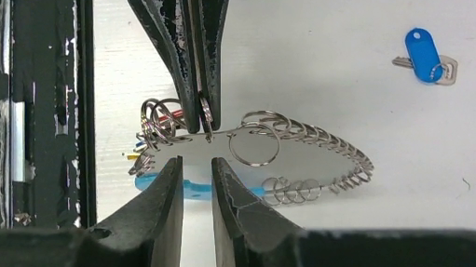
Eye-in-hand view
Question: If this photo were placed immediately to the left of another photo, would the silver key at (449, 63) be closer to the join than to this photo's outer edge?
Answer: Yes

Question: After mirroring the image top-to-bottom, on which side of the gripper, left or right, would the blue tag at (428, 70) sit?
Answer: Right

